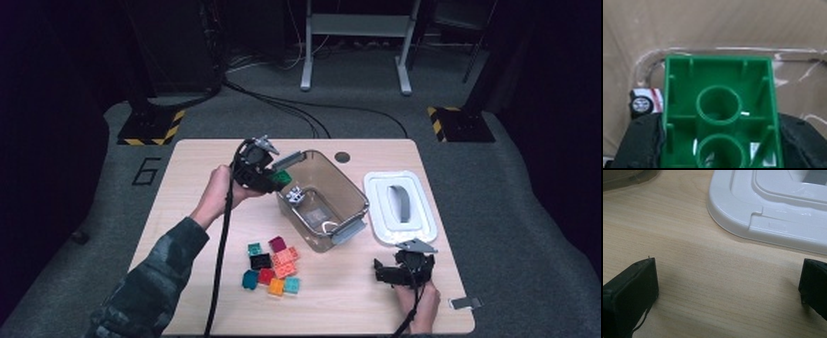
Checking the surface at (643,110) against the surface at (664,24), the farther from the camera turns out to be the surface at (664,24).
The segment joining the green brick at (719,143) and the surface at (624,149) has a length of 2.8 cm.
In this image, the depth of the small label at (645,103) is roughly 25.3 cm.
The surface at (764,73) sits 12.4 cm from the camera.
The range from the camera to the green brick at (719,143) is 9.8 cm.
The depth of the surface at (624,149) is 8.3 cm.
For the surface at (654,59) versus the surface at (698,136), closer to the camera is the surface at (698,136).
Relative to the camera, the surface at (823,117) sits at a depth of 30.4 cm.
